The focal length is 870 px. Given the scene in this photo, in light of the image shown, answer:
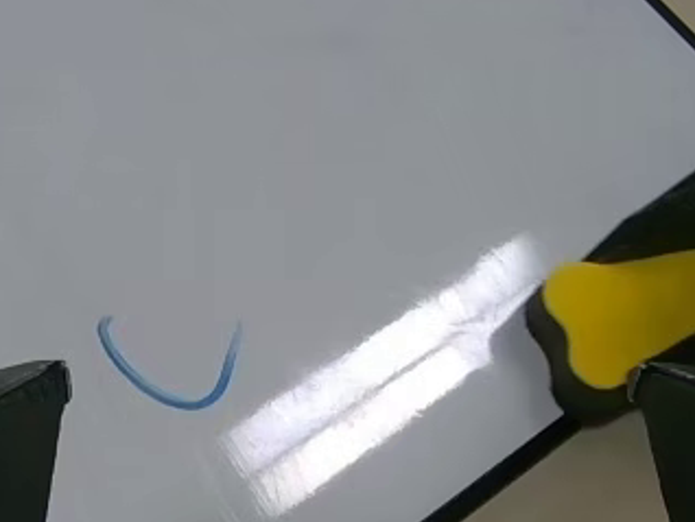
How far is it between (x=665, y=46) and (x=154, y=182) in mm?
174

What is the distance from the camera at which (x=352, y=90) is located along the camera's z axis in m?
0.253

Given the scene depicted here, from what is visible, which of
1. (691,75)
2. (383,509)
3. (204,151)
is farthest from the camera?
(691,75)

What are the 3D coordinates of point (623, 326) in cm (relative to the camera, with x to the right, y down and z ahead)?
(6.6, 1.6, 21.2)

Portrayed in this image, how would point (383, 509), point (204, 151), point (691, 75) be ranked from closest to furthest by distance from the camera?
point (383, 509) → point (204, 151) → point (691, 75)

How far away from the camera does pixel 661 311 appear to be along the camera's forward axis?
0.215m

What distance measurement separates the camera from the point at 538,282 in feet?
0.770

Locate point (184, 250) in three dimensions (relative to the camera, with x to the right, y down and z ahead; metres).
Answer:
(-0.041, -0.003, 0.215)

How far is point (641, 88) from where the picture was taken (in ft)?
0.916

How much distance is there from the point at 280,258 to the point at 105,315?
0.046 m

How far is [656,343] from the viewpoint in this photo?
210 millimetres

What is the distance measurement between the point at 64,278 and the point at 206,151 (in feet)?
0.173

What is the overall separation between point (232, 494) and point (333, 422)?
0.030 m

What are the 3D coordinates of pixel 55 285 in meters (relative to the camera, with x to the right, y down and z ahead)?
(-0.070, 0.006, 0.202)

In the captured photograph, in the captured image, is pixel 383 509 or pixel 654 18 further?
pixel 654 18

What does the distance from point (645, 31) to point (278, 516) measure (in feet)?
0.661

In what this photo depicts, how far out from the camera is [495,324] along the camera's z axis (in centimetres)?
22.5

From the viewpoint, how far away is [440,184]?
24.3 centimetres

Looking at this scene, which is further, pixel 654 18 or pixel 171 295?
pixel 654 18

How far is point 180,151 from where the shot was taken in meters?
0.229

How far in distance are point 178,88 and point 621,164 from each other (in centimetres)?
13.1

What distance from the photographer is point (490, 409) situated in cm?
21.3

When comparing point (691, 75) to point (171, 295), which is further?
point (691, 75)
